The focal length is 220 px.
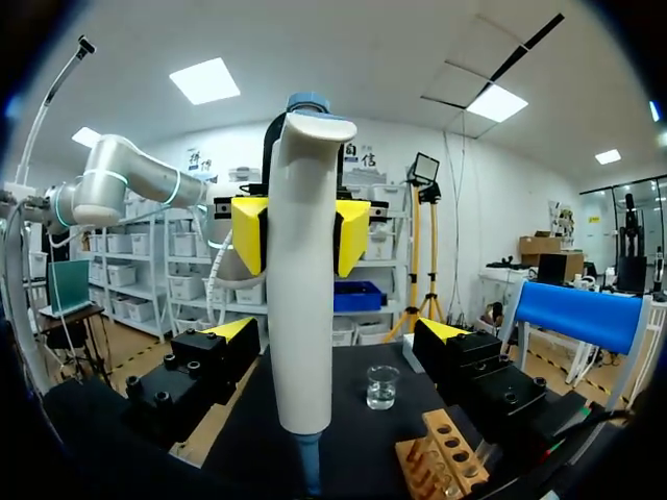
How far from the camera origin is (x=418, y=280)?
2.331 metres

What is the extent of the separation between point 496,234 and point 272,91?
3262 millimetres

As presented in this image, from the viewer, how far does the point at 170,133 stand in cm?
211.2

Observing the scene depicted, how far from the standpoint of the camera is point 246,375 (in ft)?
4.838

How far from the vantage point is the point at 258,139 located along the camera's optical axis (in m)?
2.299

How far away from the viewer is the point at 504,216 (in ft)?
8.145

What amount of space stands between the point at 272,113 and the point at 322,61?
1003 mm

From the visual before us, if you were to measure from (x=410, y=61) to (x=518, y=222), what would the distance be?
8.917 ft

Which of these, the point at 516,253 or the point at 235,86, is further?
the point at 516,253

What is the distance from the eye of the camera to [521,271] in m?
1.559

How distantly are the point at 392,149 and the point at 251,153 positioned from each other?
1665 mm

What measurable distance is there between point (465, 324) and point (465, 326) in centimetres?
4.8

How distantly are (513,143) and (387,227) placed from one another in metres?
2.772

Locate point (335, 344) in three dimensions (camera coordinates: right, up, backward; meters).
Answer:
(-0.028, -0.897, -1.828)

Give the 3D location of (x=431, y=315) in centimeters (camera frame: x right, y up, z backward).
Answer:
(90.9, -69.0, -192.0)

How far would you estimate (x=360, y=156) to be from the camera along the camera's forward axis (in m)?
2.372

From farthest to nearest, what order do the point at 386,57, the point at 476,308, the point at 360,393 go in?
the point at 476,308
the point at 386,57
the point at 360,393

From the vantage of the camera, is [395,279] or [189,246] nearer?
[189,246]

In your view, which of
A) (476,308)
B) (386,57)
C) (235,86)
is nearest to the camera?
(386,57)

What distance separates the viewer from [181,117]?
1837 mm

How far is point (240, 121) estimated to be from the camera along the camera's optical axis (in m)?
2.248

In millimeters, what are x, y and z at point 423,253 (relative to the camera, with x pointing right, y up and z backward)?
(959, -108, -2344)

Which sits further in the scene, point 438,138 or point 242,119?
point 438,138
